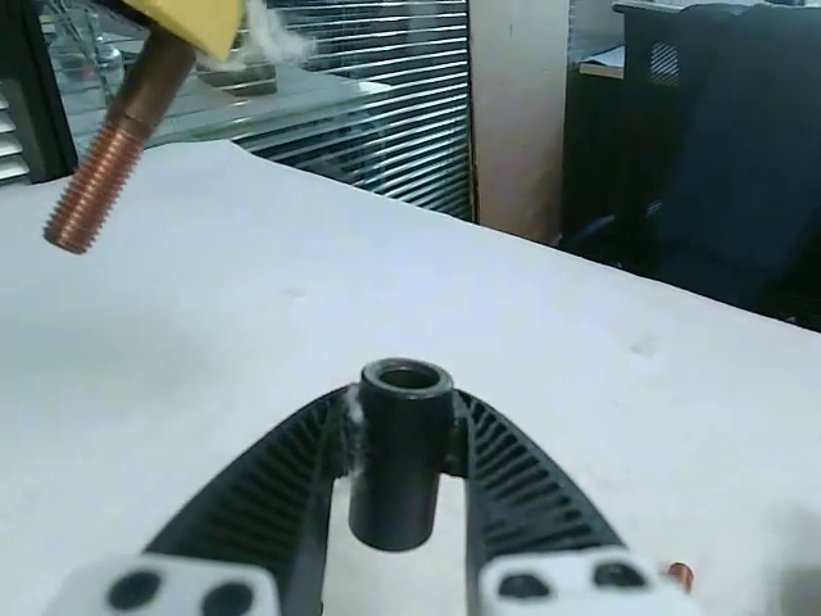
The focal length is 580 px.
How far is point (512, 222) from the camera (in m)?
1.444
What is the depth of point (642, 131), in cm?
59.6
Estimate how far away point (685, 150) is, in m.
0.491
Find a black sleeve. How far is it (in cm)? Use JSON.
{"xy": [399, 449], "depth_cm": 11.8}
